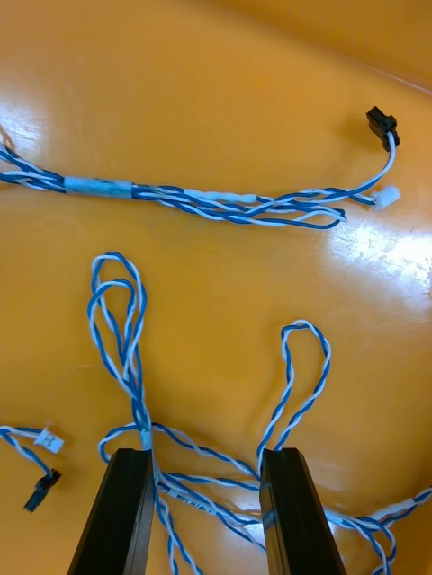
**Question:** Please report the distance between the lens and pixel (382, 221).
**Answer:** About 0.116 m.

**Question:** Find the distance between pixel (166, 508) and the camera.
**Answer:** About 0.129 m.

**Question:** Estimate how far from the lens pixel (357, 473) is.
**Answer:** About 0.133 m.

